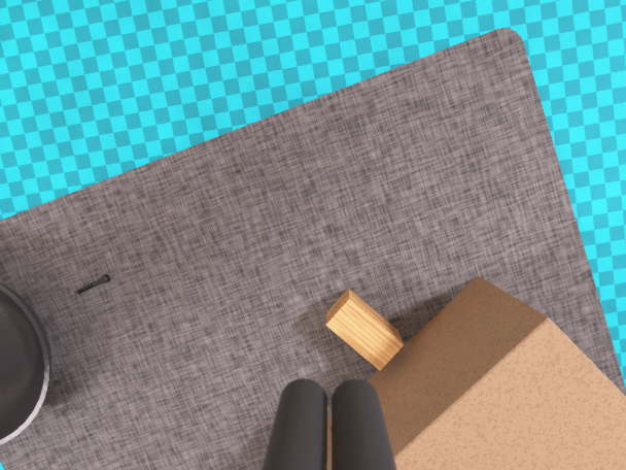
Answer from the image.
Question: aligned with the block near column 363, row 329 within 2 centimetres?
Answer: No

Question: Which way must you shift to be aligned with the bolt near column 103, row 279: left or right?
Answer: Left

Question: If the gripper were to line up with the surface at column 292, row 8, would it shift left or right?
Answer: Left

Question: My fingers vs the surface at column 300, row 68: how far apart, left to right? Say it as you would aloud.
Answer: Two centimetres left

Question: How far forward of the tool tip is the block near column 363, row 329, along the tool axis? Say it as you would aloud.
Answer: Fifteen centimetres

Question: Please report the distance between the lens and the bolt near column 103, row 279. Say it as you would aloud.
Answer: Twenty-eight centimetres

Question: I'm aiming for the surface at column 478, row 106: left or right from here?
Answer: Right

